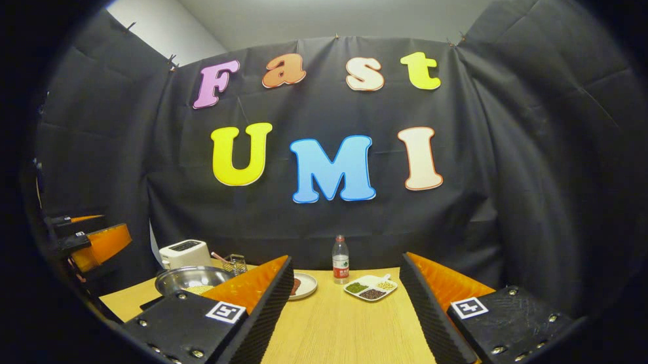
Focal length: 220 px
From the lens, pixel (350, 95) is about 87 centimetres away.
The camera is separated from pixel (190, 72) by 95 centimetres.
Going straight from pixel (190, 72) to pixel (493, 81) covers 163 centimetres.
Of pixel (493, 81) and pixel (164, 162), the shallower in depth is pixel (493, 81).
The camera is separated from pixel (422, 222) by 78 centimetres.
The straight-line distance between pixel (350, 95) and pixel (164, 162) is 103 centimetres.
